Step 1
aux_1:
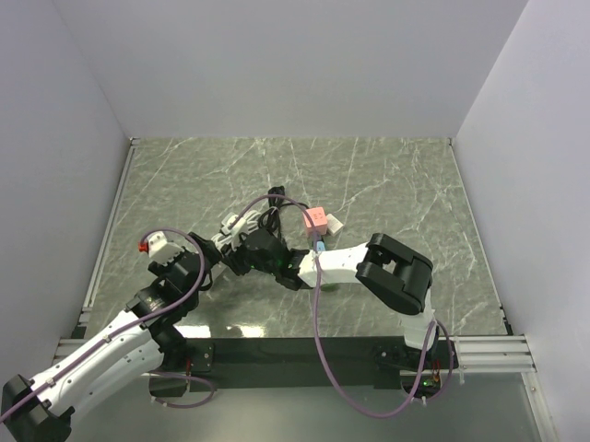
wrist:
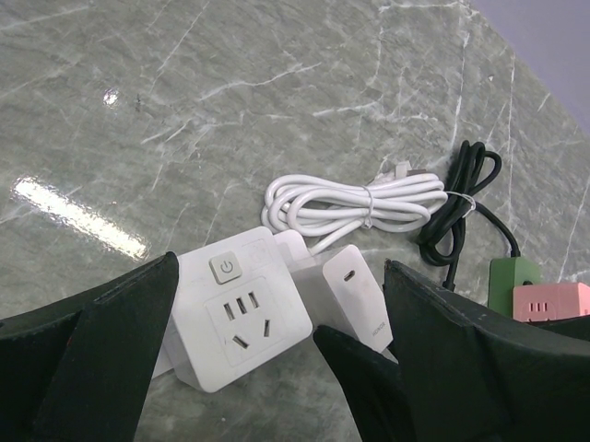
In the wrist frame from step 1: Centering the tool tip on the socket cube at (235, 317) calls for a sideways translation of 20 millimetres left.
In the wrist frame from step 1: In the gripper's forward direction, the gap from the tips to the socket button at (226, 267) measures 7 millimetres.
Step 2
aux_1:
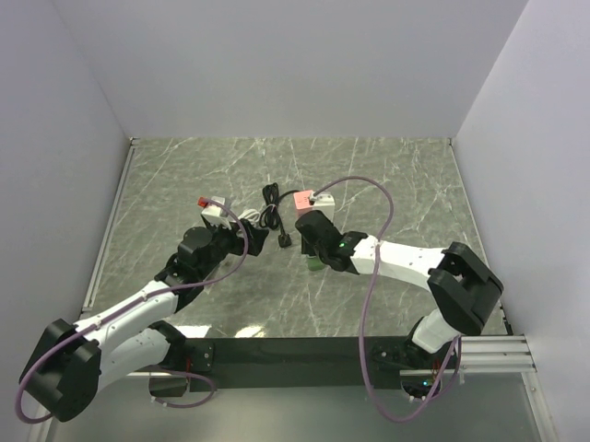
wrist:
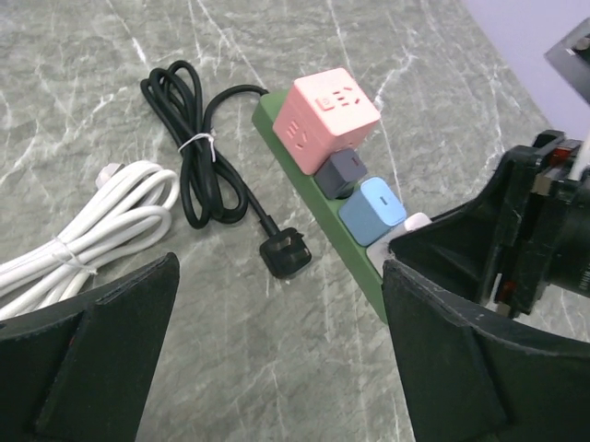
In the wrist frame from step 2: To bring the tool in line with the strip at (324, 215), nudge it right.
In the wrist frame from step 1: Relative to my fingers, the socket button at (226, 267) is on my left.
